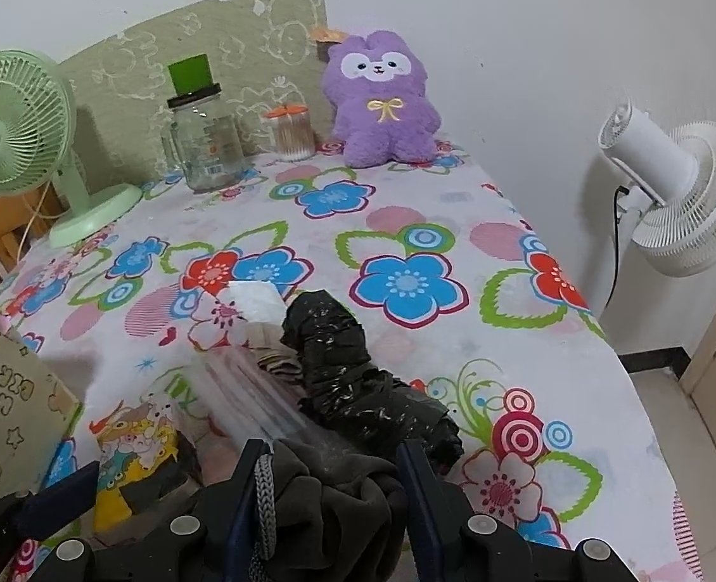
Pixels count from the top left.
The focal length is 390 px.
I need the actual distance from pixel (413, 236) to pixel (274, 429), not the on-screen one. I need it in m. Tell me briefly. As the crow flies, pixel (413, 236) to pixel (274, 429) is 0.215 m.
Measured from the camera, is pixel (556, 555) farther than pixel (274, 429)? Nope
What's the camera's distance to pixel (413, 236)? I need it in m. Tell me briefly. Seen from the camera, pixel (413, 236) lies at a depth of 0.330 m.
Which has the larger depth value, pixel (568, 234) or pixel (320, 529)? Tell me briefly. Between pixel (568, 234) and pixel (320, 529), the more distant from the lens is pixel (568, 234).
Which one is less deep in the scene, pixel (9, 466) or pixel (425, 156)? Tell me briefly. In the depth comparison of pixel (9, 466) and pixel (425, 156), the closer one is pixel (9, 466).
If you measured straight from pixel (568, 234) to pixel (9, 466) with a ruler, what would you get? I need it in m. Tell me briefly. Straight-line distance, pixel (568, 234) to pixel (9, 466): 0.886 m.
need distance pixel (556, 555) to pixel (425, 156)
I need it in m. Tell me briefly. distance from pixel (556, 555) to pixel (425, 156) is roughly 0.470 m
